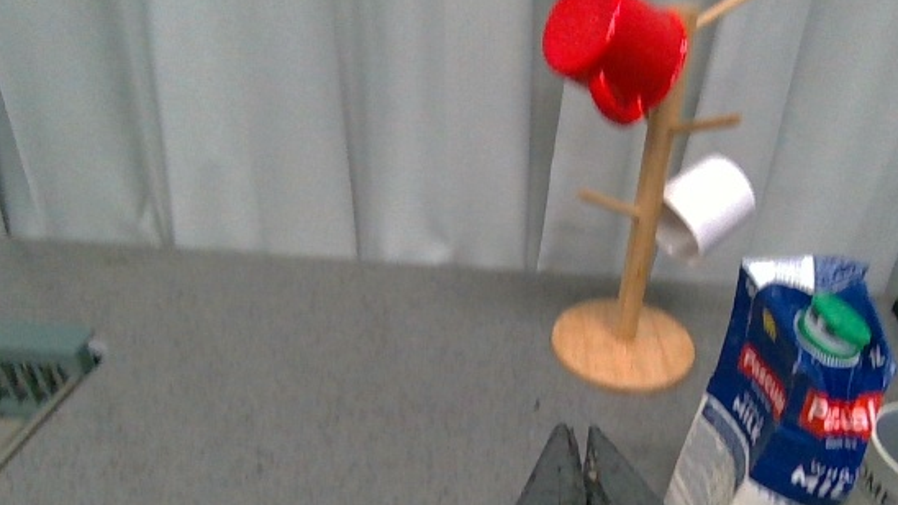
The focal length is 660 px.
Calculate the distance from the wooden mug tree located at <625, 345> to the red mug located at <610, 41>. Roughly is fine.

280 mm

Is the red mug small enough across to fit a 100 mm opening? True or false?

True

Which one is more in the foreground, the red mug or the wooden mug tree?

The red mug

If you measured the red mug with a tape, what would you get along its longest side? Roughly is fine.

93 mm

